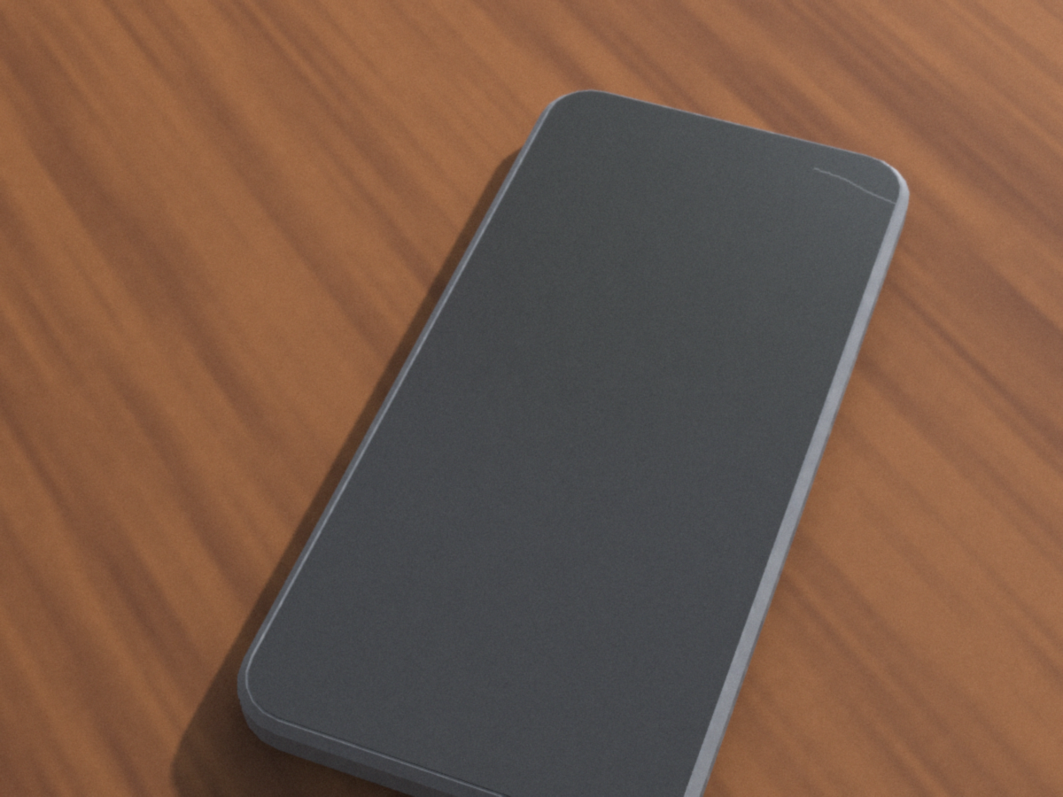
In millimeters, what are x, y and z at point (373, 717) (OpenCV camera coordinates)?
(-24, 48, 283)

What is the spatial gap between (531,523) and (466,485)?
0.53 inches

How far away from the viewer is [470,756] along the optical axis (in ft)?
0.913

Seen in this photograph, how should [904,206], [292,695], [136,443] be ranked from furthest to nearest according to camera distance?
[904,206] → [136,443] → [292,695]

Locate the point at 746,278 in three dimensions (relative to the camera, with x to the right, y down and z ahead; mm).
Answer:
(39, -22, 338)

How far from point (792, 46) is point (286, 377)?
0.132 metres

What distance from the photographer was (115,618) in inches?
11.97

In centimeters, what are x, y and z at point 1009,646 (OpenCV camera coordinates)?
(7.6, 4.0, 29.8)

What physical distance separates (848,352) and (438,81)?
110mm

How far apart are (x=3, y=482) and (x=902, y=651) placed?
15.4 centimetres

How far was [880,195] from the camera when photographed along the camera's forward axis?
35.0 centimetres

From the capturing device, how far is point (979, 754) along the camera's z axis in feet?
0.939

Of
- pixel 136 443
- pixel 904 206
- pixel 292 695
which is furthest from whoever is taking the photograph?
pixel 904 206

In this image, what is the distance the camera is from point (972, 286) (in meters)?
0.347

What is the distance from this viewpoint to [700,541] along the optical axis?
0.302m

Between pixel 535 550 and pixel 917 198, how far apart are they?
0.375 feet

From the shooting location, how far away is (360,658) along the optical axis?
0.289 metres

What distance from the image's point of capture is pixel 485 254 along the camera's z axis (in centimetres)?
34.2

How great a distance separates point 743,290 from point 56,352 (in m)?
0.125

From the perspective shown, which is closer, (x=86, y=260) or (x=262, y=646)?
(x=262, y=646)

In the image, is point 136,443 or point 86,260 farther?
point 86,260

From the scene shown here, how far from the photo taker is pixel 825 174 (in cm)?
35.4
